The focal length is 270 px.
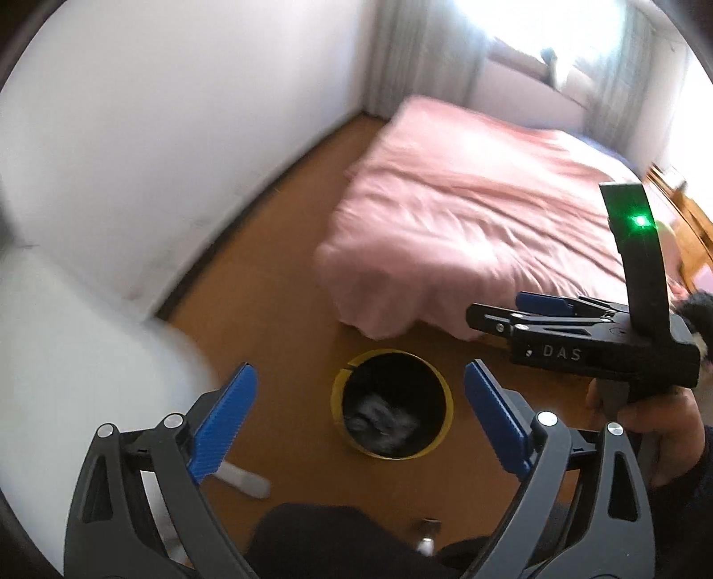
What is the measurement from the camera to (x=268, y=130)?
1.081 metres

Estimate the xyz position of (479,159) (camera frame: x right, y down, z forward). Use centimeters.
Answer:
(51.8, -55.5, 99.2)

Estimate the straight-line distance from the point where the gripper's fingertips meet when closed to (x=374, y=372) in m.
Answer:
0.539

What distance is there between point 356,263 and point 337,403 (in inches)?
11.05

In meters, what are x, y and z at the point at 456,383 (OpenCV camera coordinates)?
(0.320, 0.306, 0.810)

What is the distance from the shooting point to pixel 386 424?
0.631m

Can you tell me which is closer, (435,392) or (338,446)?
(435,392)

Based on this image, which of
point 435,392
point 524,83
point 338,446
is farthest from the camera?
point 524,83

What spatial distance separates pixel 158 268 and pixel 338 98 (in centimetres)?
176.7

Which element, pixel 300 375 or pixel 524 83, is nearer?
pixel 300 375

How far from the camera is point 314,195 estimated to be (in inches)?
53.80

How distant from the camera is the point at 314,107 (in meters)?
1.418

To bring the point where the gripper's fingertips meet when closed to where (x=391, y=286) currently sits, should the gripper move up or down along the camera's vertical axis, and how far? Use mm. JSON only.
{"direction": "up", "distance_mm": 40}

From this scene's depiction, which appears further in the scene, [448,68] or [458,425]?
[448,68]

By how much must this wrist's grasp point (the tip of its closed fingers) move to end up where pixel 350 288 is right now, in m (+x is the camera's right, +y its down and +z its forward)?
(-0.016, -0.036, 0.429)

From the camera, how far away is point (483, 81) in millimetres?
1841

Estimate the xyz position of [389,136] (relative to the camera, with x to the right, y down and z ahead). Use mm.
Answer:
(126, -615, 977)

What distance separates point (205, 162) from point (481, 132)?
148.0cm

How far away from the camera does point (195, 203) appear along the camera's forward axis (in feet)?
2.679

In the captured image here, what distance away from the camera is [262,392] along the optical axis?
2.376 feet

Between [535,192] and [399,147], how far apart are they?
1.944ft

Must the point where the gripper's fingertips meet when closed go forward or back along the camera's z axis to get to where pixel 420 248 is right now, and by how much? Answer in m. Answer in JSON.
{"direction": "forward", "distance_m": 0.392}

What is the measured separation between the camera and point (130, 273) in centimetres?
60.1

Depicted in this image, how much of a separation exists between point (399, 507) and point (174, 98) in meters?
1.309

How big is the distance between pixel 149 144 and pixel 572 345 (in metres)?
0.909

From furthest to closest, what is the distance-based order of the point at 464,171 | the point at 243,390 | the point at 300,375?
the point at 464,171
the point at 300,375
the point at 243,390

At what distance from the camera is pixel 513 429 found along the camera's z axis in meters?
0.068
